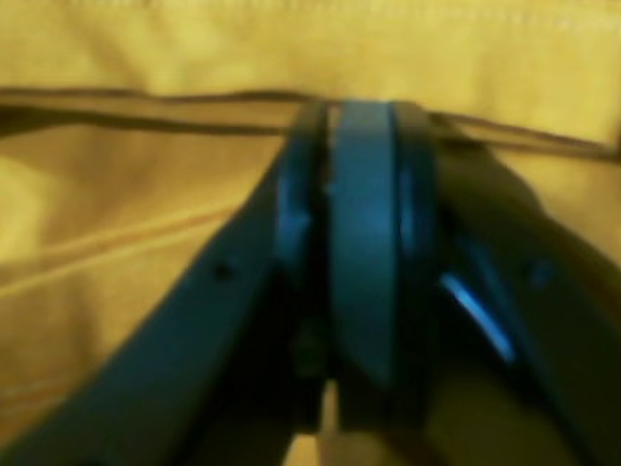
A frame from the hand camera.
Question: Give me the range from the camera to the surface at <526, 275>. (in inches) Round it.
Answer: 3 in.

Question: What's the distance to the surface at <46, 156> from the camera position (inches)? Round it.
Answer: 6 in.

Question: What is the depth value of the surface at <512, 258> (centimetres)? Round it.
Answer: 8 cm.

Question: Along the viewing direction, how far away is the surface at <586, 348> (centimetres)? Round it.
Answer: 7 cm.

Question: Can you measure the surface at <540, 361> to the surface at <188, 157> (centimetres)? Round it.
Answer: 9 cm.

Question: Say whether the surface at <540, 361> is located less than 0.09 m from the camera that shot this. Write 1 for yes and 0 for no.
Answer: 1

